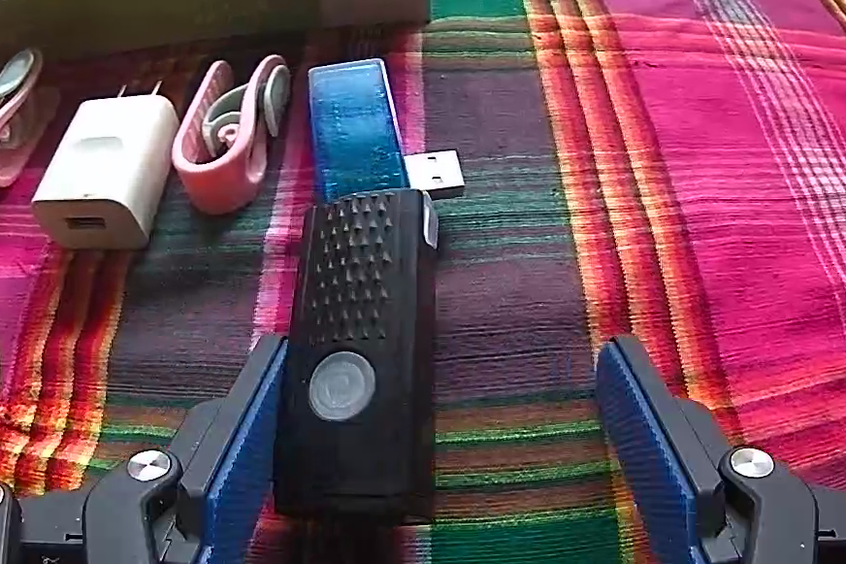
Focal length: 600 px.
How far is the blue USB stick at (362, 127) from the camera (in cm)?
15.3
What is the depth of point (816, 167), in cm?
16.0
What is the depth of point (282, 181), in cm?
15.7
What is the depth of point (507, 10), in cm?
20.5
